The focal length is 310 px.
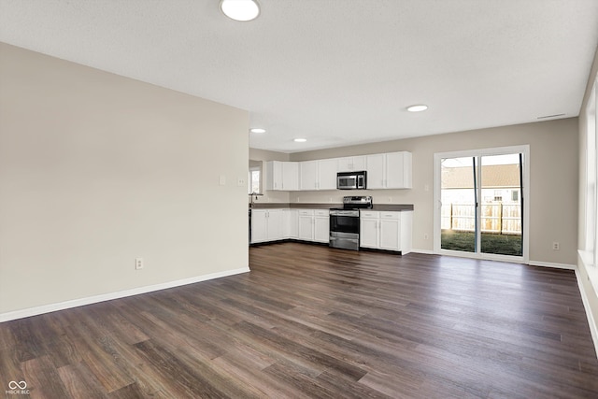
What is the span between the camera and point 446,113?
4461 millimetres

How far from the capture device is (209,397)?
1.63m

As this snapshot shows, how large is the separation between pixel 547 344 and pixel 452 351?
73 centimetres

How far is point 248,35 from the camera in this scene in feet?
7.91

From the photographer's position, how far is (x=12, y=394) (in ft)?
5.41

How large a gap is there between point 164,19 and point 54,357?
239 centimetres

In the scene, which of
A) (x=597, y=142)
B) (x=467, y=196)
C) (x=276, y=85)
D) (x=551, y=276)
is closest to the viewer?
(x=597, y=142)

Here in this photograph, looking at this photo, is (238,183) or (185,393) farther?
(238,183)

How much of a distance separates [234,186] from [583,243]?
449cm

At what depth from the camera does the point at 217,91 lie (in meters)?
3.64

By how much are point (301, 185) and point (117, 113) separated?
16.8 ft

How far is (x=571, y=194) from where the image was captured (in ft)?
15.3

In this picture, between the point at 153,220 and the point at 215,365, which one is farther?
the point at 153,220

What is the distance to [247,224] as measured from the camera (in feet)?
14.7

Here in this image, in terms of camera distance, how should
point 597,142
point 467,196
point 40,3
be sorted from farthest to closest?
1. point 467,196
2. point 597,142
3. point 40,3

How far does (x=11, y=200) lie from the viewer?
261 cm

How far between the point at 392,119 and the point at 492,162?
2048 mm

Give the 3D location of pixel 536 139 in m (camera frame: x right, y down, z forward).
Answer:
(3.73, -0.94, 4.93)

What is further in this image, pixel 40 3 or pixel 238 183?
pixel 238 183

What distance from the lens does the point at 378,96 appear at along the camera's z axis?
12.5 feet

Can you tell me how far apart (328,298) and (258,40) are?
98.5 inches

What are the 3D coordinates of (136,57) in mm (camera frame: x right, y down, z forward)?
(-1452, -1272, 2814)

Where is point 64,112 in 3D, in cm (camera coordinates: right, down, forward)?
(-216, -80, 290)
